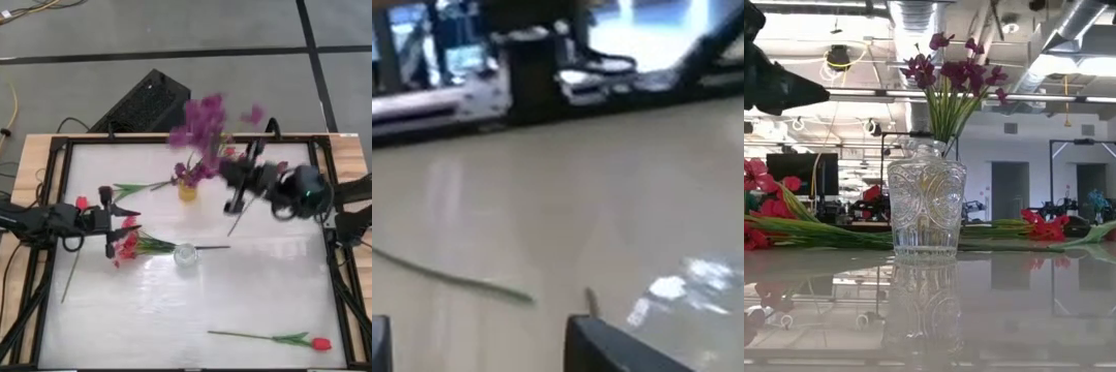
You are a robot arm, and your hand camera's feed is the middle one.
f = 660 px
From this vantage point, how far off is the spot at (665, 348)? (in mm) Approximately 251 millimetres.
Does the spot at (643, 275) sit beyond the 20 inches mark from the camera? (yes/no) No
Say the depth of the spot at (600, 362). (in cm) The depth is 9.0 centimetres.
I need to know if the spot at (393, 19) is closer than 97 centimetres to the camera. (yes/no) No
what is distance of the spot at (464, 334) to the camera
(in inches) The depth is 15.5 inches.
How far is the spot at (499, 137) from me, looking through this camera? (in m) Depth: 0.684 metres.
